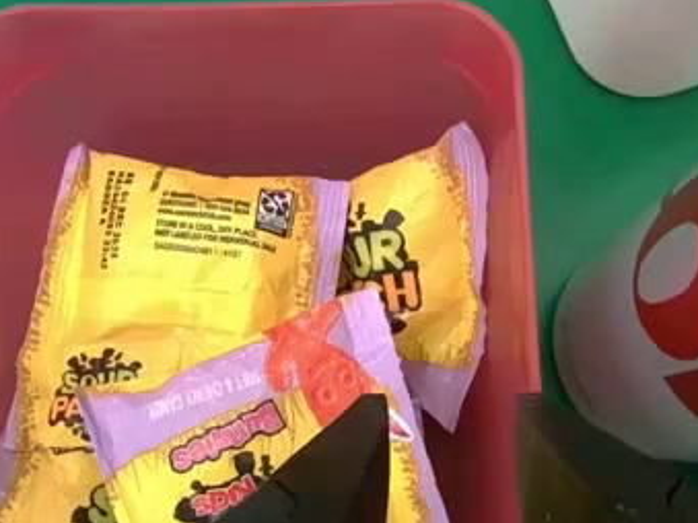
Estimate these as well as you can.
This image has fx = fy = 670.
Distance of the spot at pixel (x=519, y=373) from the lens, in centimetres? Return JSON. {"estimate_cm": 13.3}
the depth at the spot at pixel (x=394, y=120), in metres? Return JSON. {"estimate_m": 0.173}
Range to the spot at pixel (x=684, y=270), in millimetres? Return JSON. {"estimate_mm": 111}
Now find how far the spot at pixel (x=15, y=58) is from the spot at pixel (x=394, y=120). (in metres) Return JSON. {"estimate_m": 0.089}
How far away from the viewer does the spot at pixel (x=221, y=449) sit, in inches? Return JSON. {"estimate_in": 5.7}
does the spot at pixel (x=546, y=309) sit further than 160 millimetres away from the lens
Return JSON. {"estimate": true}
